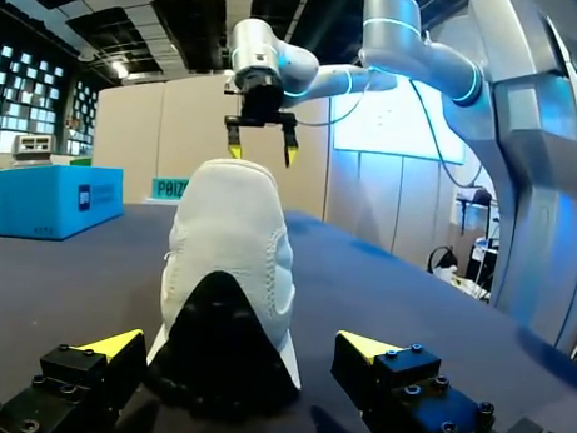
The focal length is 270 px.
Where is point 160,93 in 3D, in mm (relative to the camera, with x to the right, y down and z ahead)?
(-1198, -1253, 2190)

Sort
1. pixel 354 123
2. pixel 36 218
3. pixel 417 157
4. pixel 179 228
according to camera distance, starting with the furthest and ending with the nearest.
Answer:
1. pixel 354 123
2. pixel 417 157
3. pixel 36 218
4. pixel 179 228

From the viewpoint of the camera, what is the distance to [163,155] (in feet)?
7.448

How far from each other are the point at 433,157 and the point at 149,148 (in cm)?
245.4

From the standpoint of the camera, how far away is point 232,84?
0.491 metres

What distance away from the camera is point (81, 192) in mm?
421

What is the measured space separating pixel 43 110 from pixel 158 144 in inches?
191.56

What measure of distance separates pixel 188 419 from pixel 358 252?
45.3 centimetres

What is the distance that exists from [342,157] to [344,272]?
2.037 meters

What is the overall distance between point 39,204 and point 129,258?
0.802ft

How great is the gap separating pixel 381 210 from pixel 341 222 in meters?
0.427

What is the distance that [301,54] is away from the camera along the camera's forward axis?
540 millimetres

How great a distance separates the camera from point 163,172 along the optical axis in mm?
2290

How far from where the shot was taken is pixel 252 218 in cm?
10.7

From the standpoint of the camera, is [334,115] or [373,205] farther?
[373,205]

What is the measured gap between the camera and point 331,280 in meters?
0.337

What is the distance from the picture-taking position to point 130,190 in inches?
89.52

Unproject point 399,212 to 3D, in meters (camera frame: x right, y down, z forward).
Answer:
(1.112, -0.057, 2.469)

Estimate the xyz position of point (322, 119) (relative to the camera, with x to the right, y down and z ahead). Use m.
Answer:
(0.314, -0.837, 2.183)

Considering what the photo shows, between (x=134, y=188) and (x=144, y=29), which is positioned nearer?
(x=134, y=188)

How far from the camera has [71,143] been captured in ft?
15.152

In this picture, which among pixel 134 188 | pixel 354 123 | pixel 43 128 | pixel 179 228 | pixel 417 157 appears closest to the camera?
pixel 179 228
